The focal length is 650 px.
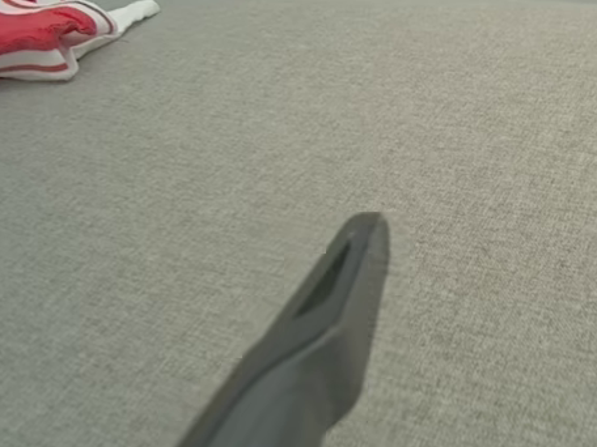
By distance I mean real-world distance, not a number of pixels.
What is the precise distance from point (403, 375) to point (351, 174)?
0.097m

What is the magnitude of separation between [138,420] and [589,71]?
22.4cm

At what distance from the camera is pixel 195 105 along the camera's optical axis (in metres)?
0.332

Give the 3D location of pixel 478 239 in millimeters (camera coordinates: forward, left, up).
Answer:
(203, -57, -6)

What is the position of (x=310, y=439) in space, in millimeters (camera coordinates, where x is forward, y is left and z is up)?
(82, -2, -26)

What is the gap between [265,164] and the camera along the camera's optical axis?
0.903 ft

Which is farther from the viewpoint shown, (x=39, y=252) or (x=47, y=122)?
(x=47, y=122)

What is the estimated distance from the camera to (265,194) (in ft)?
0.849

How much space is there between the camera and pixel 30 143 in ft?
1.139

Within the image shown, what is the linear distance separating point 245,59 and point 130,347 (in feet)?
0.639

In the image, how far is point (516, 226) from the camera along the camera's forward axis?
0.203 metres

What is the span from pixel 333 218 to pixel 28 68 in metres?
0.247

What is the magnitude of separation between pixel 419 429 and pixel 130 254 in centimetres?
13.2

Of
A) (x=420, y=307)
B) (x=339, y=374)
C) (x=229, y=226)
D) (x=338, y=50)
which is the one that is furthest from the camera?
(x=338, y=50)

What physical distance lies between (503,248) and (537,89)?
10.4 cm

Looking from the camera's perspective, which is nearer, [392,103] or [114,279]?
[114,279]

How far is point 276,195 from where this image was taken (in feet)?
0.836

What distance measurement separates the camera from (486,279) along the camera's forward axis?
190 millimetres

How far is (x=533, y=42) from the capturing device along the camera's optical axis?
1.019 feet

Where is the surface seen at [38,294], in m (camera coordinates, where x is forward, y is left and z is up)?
(0.253, 0.084, -0.024)

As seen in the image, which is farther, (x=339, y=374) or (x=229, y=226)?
(x=229, y=226)

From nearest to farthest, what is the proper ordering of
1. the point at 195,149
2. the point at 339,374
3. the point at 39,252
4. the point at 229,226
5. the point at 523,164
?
the point at 339,374
the point at 523,164
the point at 229,226
the point at 39,252
the point at 195,149

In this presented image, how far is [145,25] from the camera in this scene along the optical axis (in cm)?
45.8
